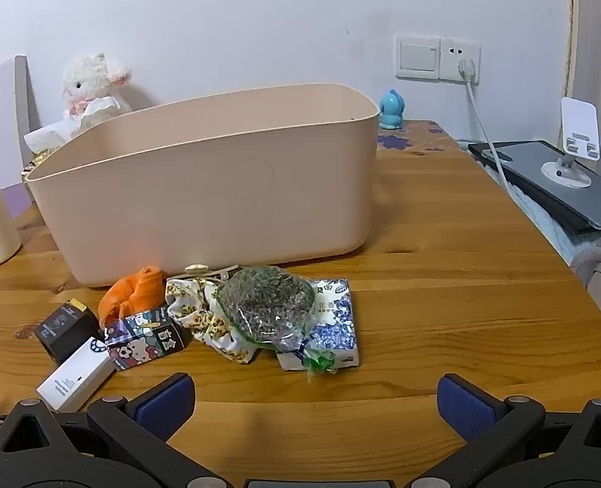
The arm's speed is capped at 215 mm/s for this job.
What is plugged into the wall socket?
A white plug and cable
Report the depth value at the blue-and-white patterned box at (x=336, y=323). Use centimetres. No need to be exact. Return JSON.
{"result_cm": 22}
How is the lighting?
Bright and fairly even
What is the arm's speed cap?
215 mm/s
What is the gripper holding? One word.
Nothing
